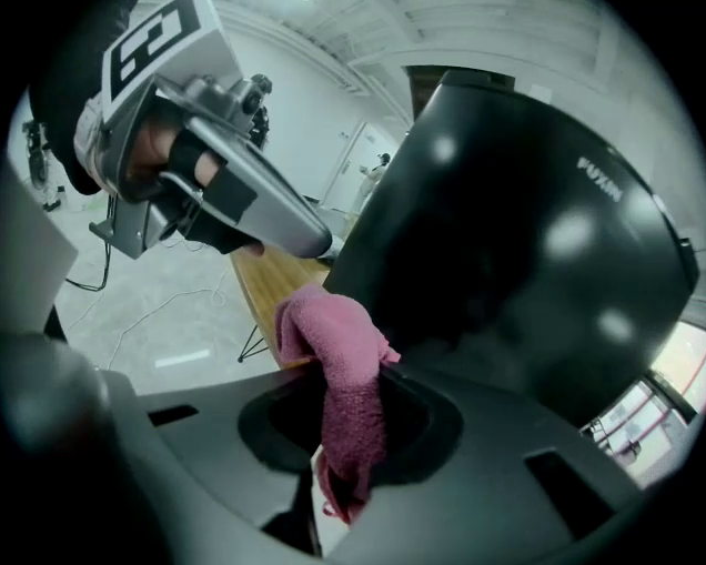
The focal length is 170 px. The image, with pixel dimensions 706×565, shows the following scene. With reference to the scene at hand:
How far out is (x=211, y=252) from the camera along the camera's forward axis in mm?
1301

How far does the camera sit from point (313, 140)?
2463 mm

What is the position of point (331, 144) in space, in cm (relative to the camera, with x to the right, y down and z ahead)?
(-42.6, -270.7, 270.7)

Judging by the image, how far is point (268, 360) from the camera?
934 millimetres

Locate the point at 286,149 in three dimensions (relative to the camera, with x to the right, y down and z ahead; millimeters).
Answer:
(-1158, -2324, 2333)

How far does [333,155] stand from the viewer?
2.923 meters

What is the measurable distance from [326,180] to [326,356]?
3.952m

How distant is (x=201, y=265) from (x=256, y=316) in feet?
4.645

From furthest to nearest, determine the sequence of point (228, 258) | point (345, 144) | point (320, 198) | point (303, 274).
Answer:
1. point (320, 198)
2. point (345, 144)
3. point (228, 258)
4. point (303, 274)

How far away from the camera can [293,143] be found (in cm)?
232.2

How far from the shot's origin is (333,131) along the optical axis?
2.516m

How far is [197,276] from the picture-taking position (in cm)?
104.4

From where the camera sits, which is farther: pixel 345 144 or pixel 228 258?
pixel 345 144

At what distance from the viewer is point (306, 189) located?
10.368 ft

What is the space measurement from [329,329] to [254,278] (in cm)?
34.1

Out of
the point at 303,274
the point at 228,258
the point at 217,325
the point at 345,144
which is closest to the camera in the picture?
the point at 303,274

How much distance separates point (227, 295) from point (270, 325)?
115.7 centimetres

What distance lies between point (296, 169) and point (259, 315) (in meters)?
3.415

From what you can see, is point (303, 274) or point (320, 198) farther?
point (320, 198)

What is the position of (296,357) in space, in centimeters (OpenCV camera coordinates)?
(-3.5, 4.7, 9.7)

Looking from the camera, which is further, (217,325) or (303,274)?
(217,325)

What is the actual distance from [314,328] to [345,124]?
3936 millimetres

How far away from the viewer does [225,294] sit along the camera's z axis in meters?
1.099
